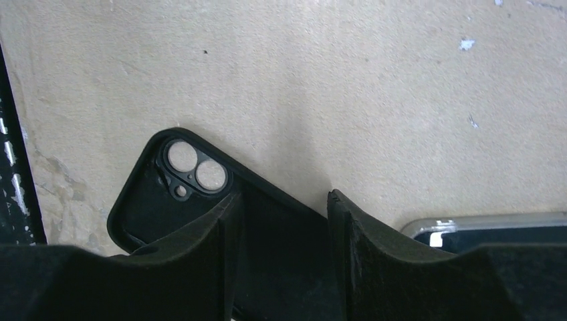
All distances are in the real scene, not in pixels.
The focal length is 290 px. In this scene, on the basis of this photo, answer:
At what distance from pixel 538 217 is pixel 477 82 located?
7.6 centimetres

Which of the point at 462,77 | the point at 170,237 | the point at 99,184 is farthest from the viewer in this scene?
the point at 99,184

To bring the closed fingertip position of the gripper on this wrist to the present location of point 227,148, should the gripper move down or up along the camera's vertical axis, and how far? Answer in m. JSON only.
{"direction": "up", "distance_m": 0.024}

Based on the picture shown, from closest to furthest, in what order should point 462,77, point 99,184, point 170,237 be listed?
point 170,237
point 462,77
point 99,184

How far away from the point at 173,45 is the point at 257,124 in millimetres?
56

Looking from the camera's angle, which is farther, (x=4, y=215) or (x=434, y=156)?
(x=4, y=215)

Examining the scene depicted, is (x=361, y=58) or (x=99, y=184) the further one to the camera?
(x=99, y=184)

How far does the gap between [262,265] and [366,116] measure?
3.84 inches

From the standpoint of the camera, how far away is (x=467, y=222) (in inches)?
5.75

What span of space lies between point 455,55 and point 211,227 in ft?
0.430

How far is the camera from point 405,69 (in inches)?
5.38

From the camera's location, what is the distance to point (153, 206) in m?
0.158

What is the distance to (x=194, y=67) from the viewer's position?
143 millimetres

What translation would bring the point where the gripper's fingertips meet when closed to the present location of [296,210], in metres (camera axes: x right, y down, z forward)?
(0.006, 0.008, 0.003)

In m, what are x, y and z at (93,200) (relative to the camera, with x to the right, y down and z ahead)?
(-0.111, 0.020, 0.164)

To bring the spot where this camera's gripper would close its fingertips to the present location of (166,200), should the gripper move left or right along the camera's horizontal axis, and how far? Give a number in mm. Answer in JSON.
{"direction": "left", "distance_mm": 65}

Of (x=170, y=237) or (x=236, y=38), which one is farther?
(x=236, y=38)

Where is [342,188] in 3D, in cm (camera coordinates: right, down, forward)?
(2.8, 1.2, 15.2)

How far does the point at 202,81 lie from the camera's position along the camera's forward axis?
0.474 feet

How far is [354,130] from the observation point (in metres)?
0.145

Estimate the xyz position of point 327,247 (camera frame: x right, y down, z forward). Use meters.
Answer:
(0.021, 0.044, 0.157)

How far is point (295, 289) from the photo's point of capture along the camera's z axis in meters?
0.164

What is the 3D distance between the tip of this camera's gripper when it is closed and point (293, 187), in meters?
0.007

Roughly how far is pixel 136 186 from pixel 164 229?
0.028 metres

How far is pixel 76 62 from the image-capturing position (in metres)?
0.147

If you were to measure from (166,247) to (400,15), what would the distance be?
0.441 feet

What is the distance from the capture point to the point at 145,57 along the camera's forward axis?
144 millimetres
